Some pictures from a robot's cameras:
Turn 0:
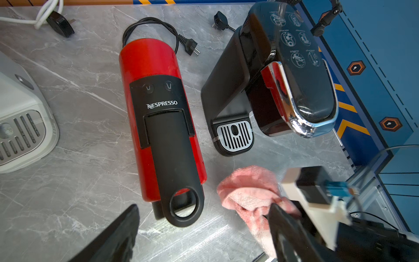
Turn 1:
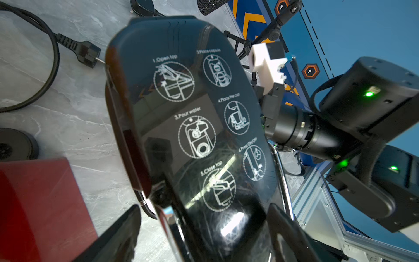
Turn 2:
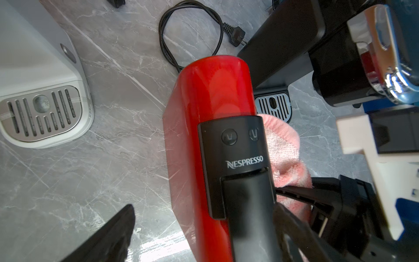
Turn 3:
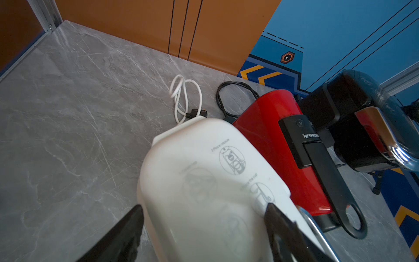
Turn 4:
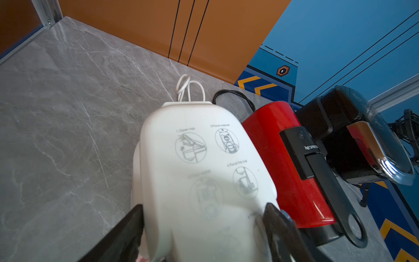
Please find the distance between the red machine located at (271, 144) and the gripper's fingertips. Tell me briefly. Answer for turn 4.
0.183 m from the fingertips.
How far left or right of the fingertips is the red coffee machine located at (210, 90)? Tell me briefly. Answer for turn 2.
Looks like 0.005 m right.
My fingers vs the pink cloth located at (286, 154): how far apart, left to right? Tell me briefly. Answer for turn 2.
Maybe 0.092 m right.
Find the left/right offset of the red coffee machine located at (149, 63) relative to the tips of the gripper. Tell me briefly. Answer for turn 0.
My estimate is 0.066 m left.
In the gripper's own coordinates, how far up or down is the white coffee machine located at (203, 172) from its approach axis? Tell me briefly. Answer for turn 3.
Just 0.015 m up.
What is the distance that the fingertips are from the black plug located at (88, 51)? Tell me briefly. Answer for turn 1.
0.305 m, roughly.
